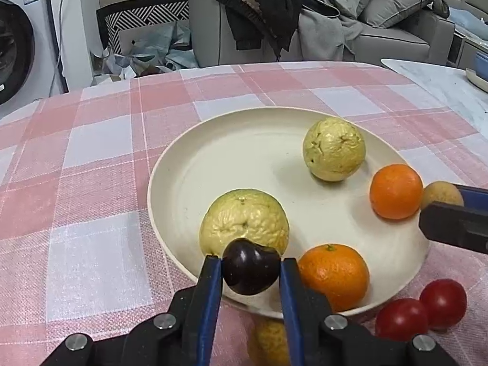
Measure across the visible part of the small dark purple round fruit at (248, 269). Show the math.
Real size ≈ 2.3 cm
Endpoints: (240, 294), (258, 244)
Size in the image = √((258 - 240)² + (294 - 244)²) = 53 px
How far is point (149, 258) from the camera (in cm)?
17.6
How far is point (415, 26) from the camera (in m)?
1.329
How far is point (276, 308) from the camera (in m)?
0.147
